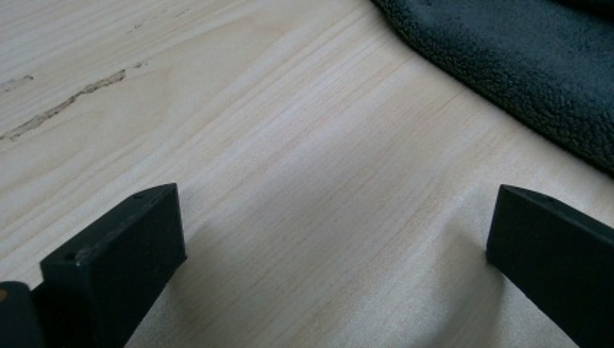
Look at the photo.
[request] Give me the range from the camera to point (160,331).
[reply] 89 millimeters
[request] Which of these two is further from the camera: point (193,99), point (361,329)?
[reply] point (193,99)
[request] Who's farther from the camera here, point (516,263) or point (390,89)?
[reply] point (390,89)
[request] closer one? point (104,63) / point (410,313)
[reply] point (410,313)
